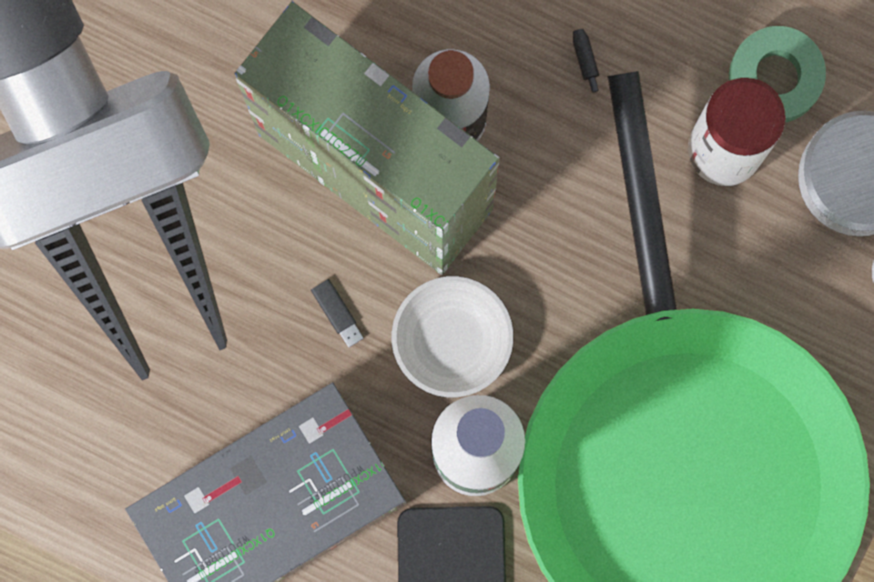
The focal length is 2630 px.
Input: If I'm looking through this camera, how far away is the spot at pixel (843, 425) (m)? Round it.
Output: About 1.8 m.
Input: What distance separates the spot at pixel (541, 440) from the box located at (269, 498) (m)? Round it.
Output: About 0.2 m.
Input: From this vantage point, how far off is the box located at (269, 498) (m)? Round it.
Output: About 1.8 m.
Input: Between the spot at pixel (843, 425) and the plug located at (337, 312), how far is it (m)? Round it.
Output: About 0.4 m.
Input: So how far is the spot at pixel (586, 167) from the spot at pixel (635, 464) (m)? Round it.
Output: About 0.2 m.
